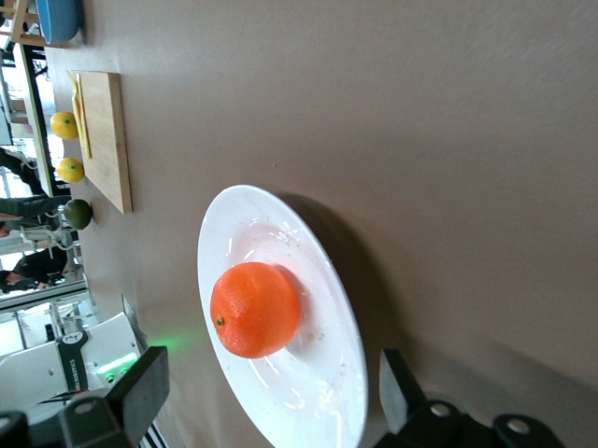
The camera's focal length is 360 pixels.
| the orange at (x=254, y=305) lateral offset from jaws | 0.02 m to the left. |
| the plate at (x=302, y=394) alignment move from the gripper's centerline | 0.01 m to the right, then 0.10 m down. |
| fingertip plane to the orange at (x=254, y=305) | 0.10 m. |
